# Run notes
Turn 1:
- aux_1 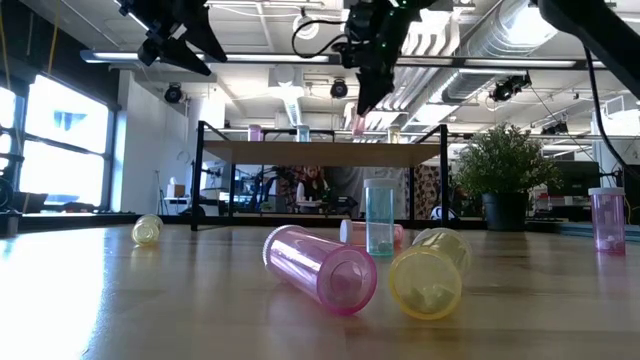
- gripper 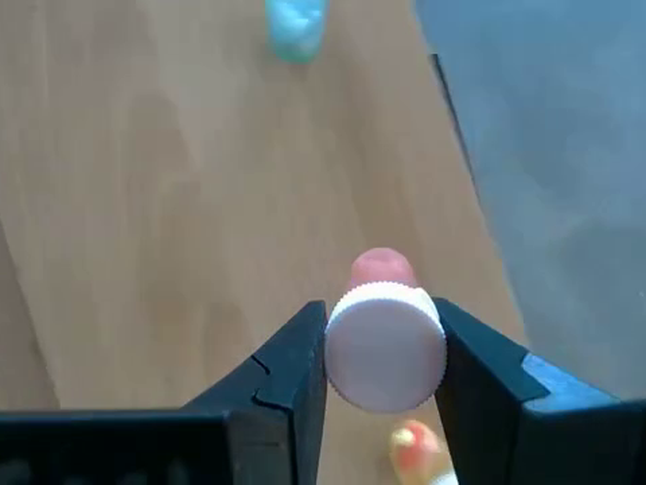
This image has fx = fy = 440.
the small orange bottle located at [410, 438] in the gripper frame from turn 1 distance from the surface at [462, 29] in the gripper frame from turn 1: 135.2 cm
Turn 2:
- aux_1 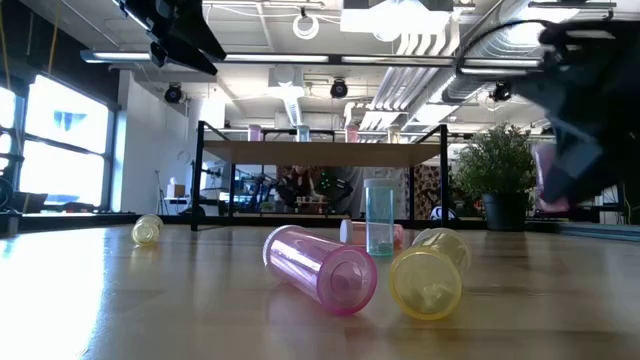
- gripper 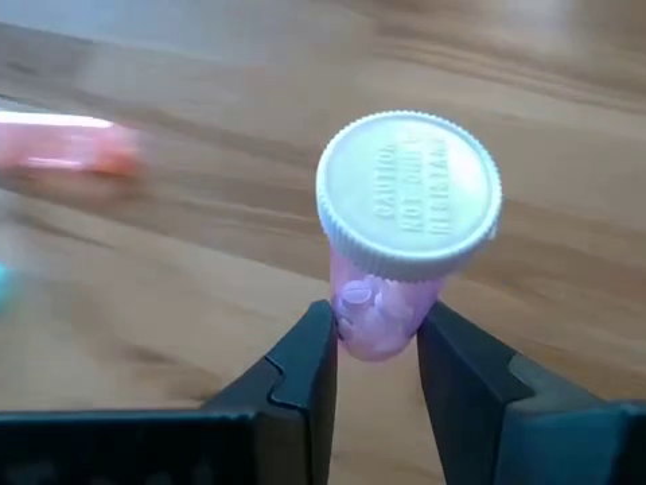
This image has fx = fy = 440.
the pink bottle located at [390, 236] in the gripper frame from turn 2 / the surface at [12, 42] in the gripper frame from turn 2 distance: 27.5 cm
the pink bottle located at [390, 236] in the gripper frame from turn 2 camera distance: 5.8 cm
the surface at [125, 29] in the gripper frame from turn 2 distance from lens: 23.0 cm
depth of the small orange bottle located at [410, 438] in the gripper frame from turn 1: 17.8 cm
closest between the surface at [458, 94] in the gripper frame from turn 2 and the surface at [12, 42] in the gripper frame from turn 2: the surface at [458, 94] in the gripper frame from turn 2
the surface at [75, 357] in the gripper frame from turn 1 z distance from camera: 17.9 cm
